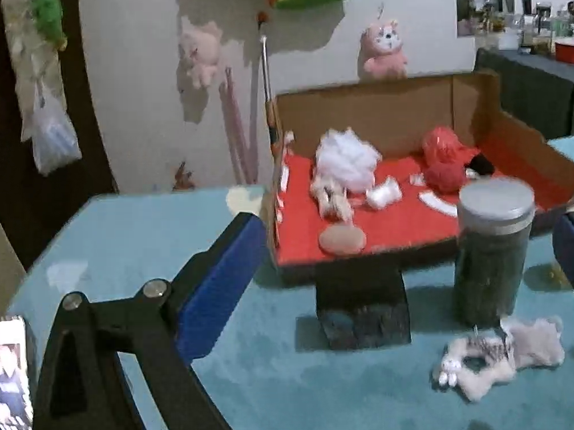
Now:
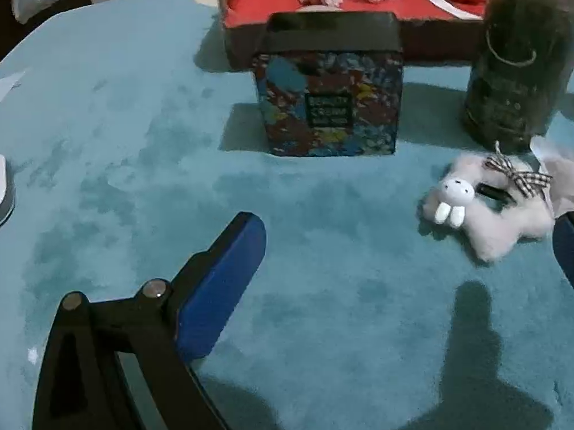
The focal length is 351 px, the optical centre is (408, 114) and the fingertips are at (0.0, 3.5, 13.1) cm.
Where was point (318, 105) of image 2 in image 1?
[360, 328]
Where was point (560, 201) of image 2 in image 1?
[519, 358]
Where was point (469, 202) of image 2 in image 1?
[458, 370]
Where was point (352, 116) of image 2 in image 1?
[381, 330]
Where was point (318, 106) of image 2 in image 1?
[360, 329]
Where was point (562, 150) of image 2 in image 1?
[523, 320]
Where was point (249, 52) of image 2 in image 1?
[297, 275]
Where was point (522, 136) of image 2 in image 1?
[494, 317]
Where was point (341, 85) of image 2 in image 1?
[373, 320]
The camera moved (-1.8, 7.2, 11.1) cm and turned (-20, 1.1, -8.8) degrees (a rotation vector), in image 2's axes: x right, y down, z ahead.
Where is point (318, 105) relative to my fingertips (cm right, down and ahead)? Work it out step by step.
Same point in image 1: (360, 328)
Lens distortion: too large to triangulate
Depth by eye ≈ 16.0 cm
Right of the camera = (x − centre x) × depth ÷ focal length = (318 − 408) × 16.0 ÷ 351 = -4.1 cm
Down from the camera = (y − centre y) × depth ÷ focal length = (105 − 114) × 16.0 ÷ 351 = -0.4 cm
From the fingertips = (right, down, depth) − fingertips = (-4.1, -0.4, 16.0) − (0.0, 3.5, 13.1) = (-4.1, -3.9, 2.9) cm
Between the fingers? no
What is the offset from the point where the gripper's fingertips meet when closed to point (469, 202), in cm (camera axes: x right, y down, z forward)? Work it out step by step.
Same point in image 1: (458, 370)
Lens distortion: large, but it has little effect on this depth
Corrected for the turn = (458, 370) rotated by (20, -1.1, 8.8) degrees = (419, 219)
Parallax in x = 419 − 469 = -50 px
Pixels from centre = 419 − 408 = 11 px
Depth = (focal length × move right − pixels from centre × move ahead) ÷ parallax = (351 × (-1.8) − 11 × 11.1) ÷ (-50) = (-631.8 − 122.1) ÷ (-50) = -753.9 ÷ (-50) = 15.1 cm
Right of the camera = (x − centre x) × depth ÷ focal length = (469 − 408) × 15.1 ÷ 351 = 2.6 cm
Down from the camera = (y − centre y) × depth ÷ focal length = (202 − 114) × 15.1 ÷ 351 = 3.8 cm
From the fingertips = (right, down, depth) − fingertips = (2.6, 3.8, 15.1) − (0.0, 3.5, 13.1) = (2.6, 0.3, 2.0) cm
Between the fingers? no
